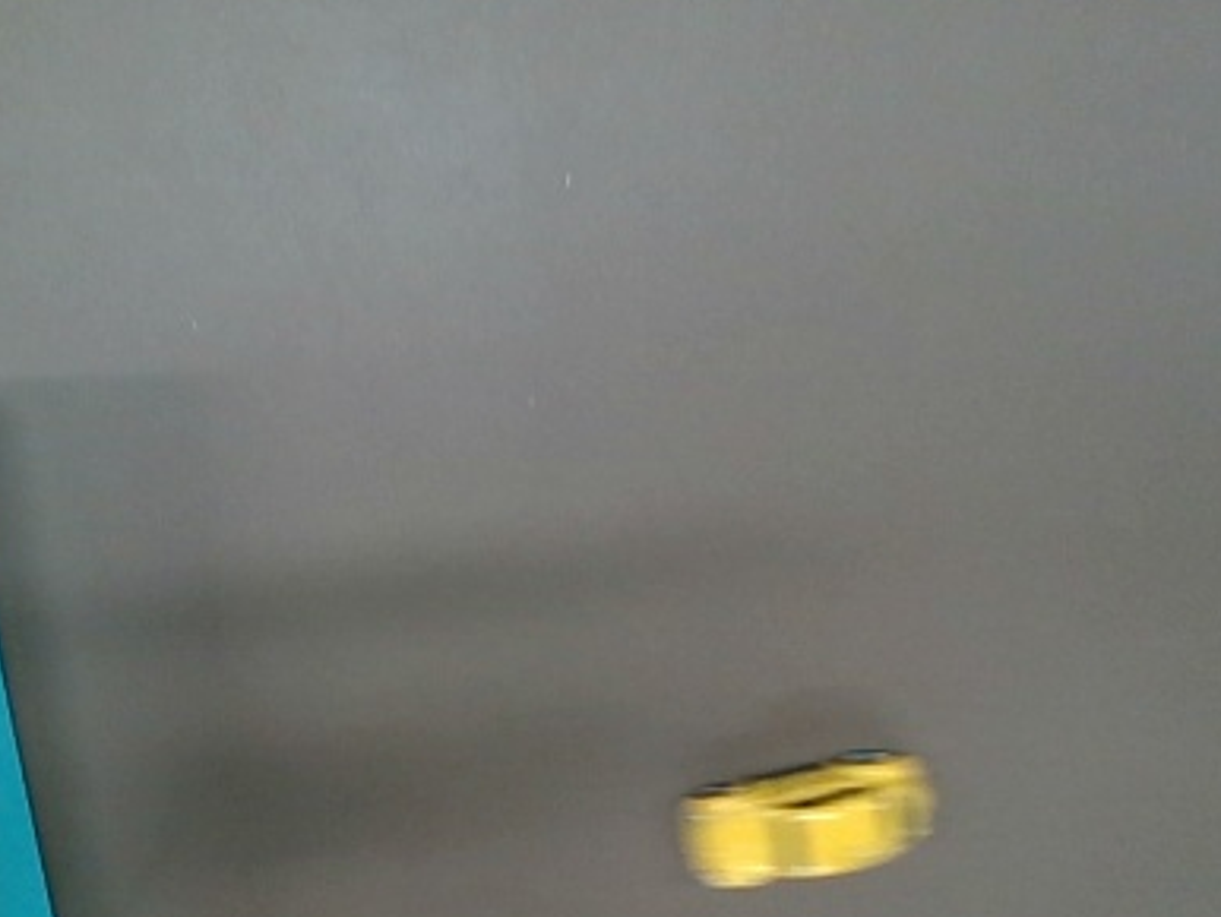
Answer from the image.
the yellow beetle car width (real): 4.9 cm
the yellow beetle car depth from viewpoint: 54.8 cm
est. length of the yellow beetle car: 12.1 cm
